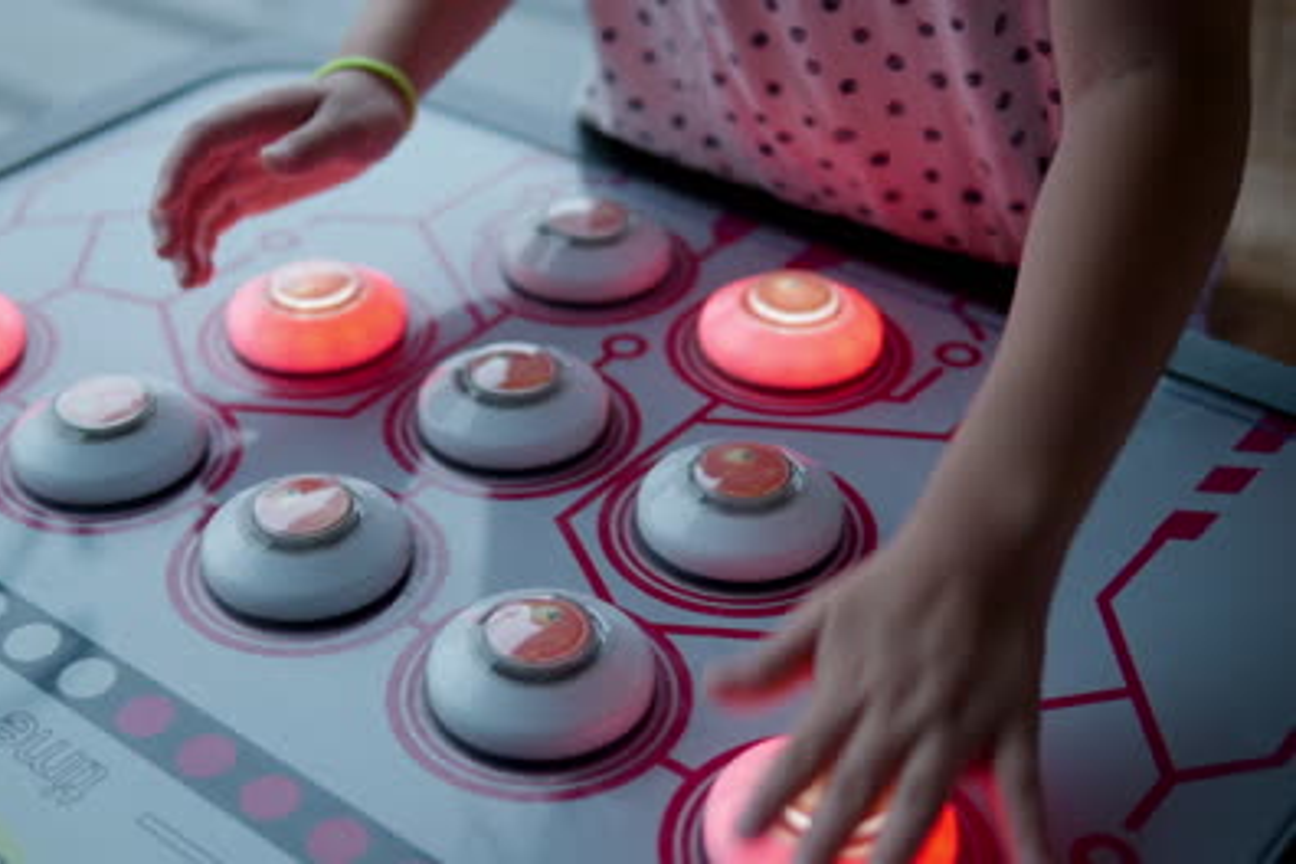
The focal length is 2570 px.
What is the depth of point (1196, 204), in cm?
103.1
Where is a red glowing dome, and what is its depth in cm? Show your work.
Pixel: (790, 332)
Edge pixels: (702, 325), (882, 335)
Size in pixels = √((882 − 702)² + (335 − 325)²) = 180 px
True size ≈ 8.6 cm
Distance = focal length × true size ÷ size in pixels = 2570 × 8.6 ÷ 180 = 122.8 cm
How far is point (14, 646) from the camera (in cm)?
108.7
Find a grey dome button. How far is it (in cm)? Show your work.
Pixel: (541, 675)
Edge pixels: (427, 679), (656, 672)
Size in pixels = √((656 − 427)² + (679 − 672)²) = 229 px
True size ≈ 9.3 cm
Distance = focal length × true size ÷ size in pixels = 2570 × 9.3 ÷ 229 = 104.4 cm
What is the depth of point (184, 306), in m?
1.292
